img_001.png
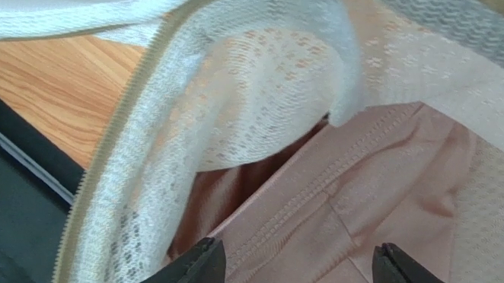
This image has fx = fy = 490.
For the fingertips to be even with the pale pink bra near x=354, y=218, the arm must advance 1.8 inches.
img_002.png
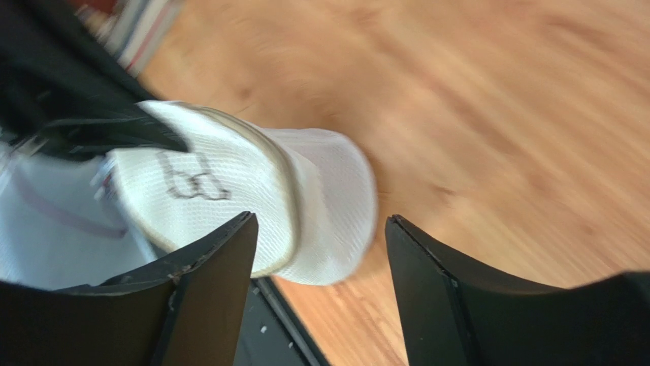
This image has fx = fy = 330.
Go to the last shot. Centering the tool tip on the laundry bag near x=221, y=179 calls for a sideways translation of 2.6 inches left.
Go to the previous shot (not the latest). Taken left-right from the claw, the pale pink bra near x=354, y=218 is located 1.0 inches right.
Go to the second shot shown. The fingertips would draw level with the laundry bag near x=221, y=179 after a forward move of 2.2 inches.
